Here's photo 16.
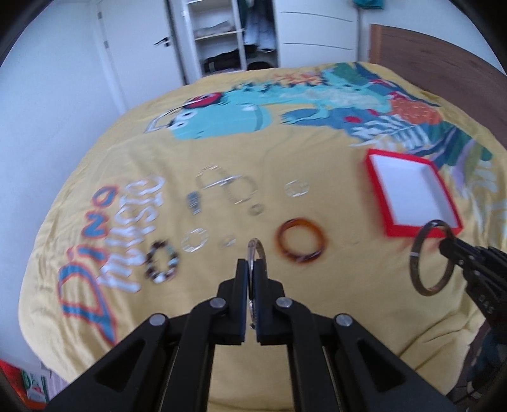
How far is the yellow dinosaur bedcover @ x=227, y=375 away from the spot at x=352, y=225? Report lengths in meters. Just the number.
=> 0.293
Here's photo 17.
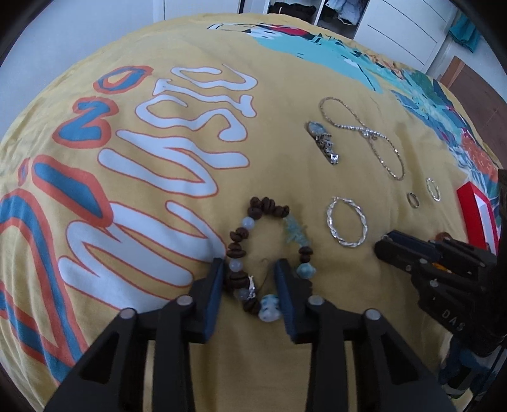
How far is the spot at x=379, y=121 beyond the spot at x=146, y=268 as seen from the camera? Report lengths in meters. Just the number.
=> 0.129
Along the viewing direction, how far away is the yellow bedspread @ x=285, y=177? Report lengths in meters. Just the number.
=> 0.138
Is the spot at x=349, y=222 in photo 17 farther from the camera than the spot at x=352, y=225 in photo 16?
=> no
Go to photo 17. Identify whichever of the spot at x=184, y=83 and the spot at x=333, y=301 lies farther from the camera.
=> spot at x=184, y=83
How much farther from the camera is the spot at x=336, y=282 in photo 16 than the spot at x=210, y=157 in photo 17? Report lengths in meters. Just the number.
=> 0.110
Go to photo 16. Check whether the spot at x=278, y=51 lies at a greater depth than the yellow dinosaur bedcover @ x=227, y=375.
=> yes
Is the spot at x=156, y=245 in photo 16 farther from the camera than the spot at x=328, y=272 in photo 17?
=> yes
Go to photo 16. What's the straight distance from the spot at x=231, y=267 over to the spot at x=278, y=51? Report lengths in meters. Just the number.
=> 1.624
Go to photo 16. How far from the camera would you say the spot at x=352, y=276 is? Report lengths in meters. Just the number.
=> 0.243
